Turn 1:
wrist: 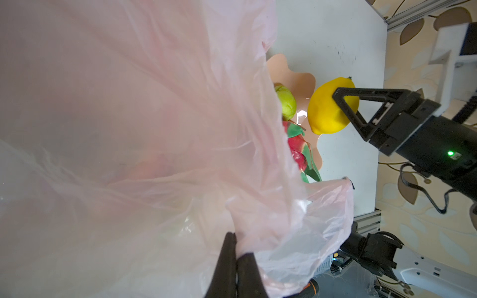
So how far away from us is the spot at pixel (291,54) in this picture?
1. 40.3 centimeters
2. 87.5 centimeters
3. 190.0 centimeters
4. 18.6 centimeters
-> 1. 40.3 centimeters
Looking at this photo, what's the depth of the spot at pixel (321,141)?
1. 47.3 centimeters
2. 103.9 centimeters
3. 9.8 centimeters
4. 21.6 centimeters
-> 1. 47.3 centimeters
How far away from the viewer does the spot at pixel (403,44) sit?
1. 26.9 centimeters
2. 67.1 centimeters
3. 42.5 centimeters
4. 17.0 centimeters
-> 2. 67.1 centimeters
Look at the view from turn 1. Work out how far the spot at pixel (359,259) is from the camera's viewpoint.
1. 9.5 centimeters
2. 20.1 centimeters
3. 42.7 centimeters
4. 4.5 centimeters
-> 3. 42.7 centimeters
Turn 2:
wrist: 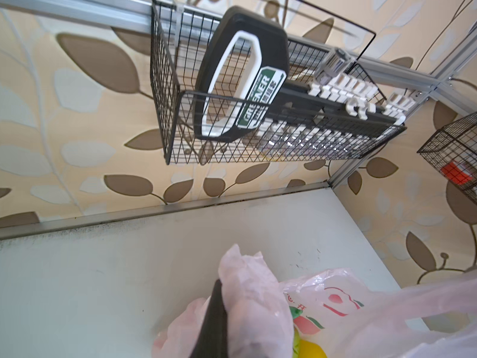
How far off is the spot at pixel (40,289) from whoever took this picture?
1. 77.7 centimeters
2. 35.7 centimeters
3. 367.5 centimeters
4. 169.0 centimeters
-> 2. 35.7 centimeters
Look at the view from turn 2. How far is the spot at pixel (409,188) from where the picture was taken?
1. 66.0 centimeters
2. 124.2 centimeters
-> 1. 66.0 centimeters
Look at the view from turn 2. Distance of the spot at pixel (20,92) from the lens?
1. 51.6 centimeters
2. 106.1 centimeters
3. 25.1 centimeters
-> 3. 25.1 centimeters
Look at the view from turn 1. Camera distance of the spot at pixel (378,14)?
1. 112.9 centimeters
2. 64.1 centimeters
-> 2. 64.1 centimeters
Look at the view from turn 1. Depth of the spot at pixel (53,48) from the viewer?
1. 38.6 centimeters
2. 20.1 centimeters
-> 2. 20.1 centimeters
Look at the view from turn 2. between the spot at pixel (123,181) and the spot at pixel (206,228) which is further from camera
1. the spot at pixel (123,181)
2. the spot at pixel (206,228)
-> 2. the spot at pixel (206,228)
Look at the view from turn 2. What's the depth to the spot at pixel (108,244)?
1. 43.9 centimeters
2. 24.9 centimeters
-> 1. 43.9 centimeters
